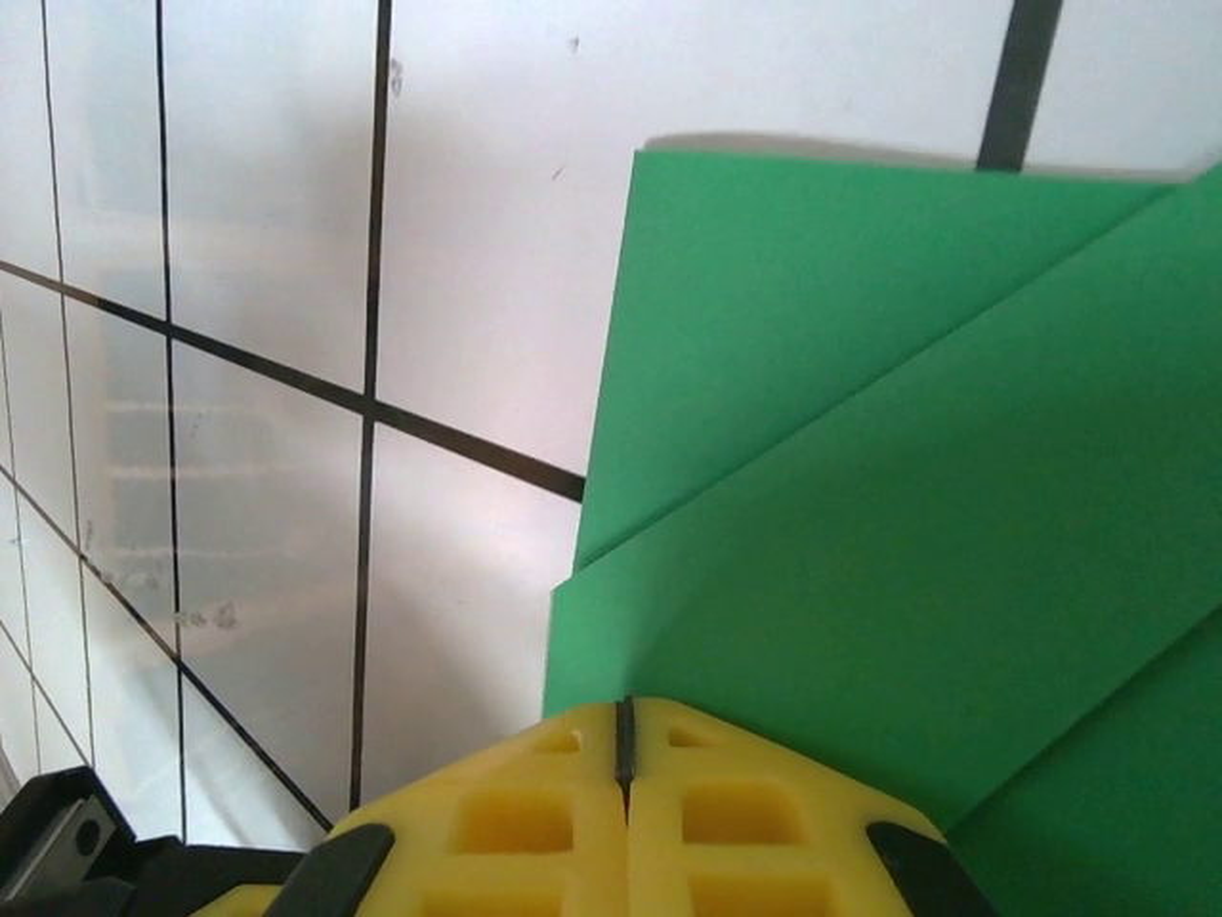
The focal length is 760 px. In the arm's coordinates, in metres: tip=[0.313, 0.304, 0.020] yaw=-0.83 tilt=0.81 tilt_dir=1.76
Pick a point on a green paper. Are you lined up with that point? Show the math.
Green paper: at (778, 281)
Where the gripper would land if lowered vertically: (664, 726)
Offset right in the picture ≈ 0.019 m
Offset up in the picture ≈ 0.055 m
Picture right, in the arm's axes = (cos(yaw), sin(yaw)) = (cos(-0.83), sin(-0.83)) = (0.675, -0.738)
Picture up, in the arm's axes = (-sin(yaw), cos(yaw)) = (0.738, 0.675)
Move = offset right × picture right + offset up × picture up = 0.019 × (0.675, -0.738) + 0.055 × (0.738, 0.675) = (0.053, 0.023) m
New position = tip + move = (0.313, 0.304) + (0.053, 0.023) = (0.366, 0.327) m
Distance to move = √(0.053² + 0.023²) = 0.058 m
Lined up (within 0.02 m)? 0.058 ≥ 0.02, so no
